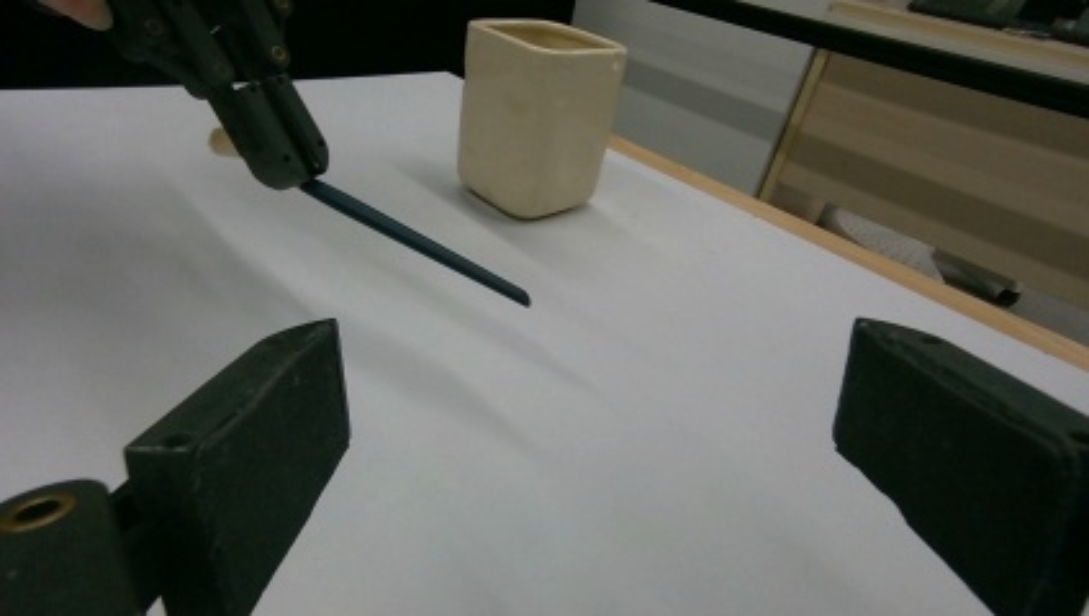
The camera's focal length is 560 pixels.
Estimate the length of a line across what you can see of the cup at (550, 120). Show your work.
Physical size ≈ 9.6 cm
Endpoints: (461, 113), (612, 125)
Size in pixels = √((612 - 461)² + (125 - 113)²) = 151 px
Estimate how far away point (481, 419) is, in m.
0.22
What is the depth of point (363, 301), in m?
0.27
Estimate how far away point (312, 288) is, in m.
0.27
